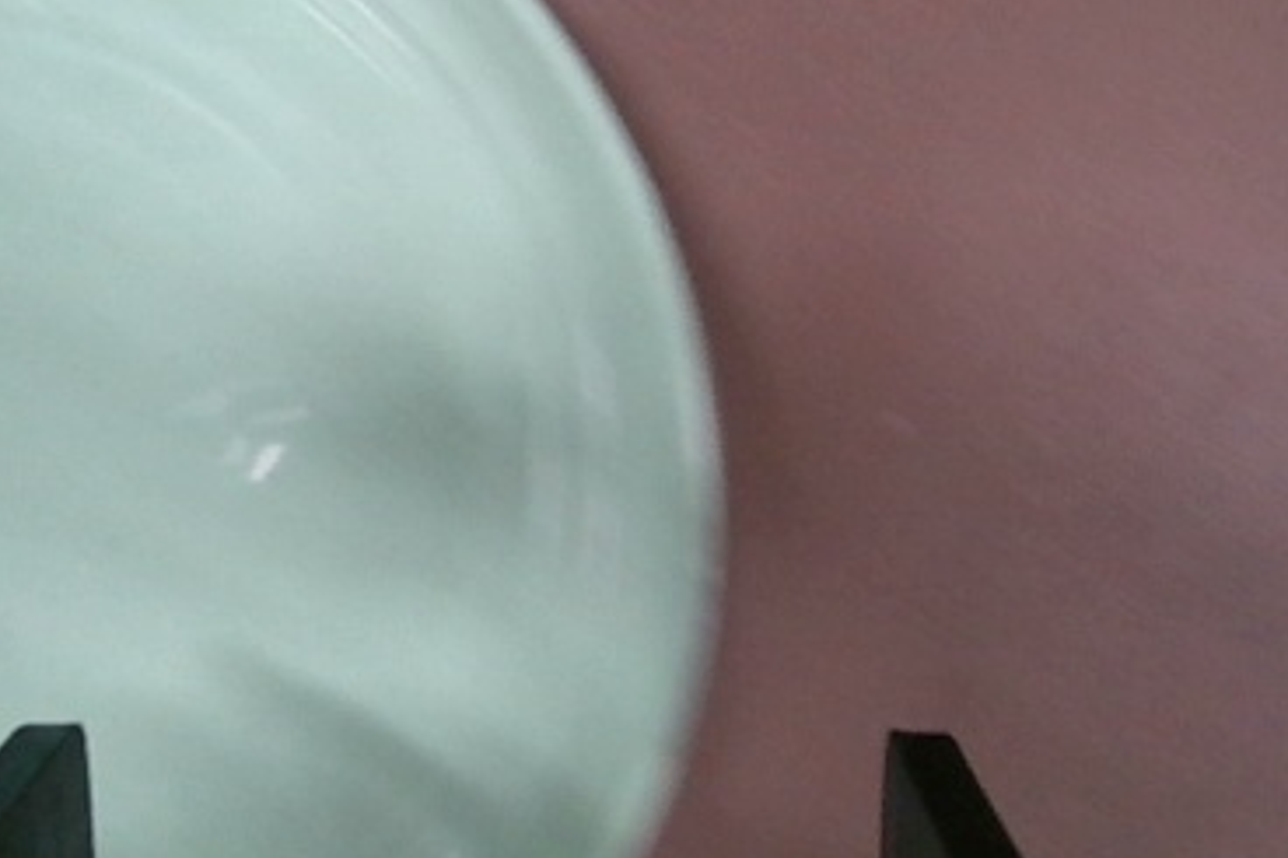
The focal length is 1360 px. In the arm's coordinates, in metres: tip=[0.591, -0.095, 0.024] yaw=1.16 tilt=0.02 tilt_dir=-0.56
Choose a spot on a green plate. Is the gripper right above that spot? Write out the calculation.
Green plate: at (250, 246)
Where the gripper would land: (495, 739)
Offset right in the image ≈ -0.031 m
Offset up in the image ≈ 0.067 m
Image right, in the arm's axes = (cos(yaw), sin(yaw)) = (cos(1.16), sin(1.16)) = (0.399, 0.917)
Image up, in the arm's axes = (-sin(yaw), cos(yaw)) = (-0.917, 0.399)
Move = offset right × image right + offset up × image up = -0.031 × (0.399, 0.917) + 0.067 × (-0.917, 0.399) = (-0.074, -0.002) m
New position = tip + move = (0.591, -0.095) + (-0.074, -0.002) = (0.517, -0.097) m
Distance to move = √((-0.074)² + (-0.002)²) = 0.074 m
Lined up (within 0.02 m)? 0.074 ≥ 0.02, so no
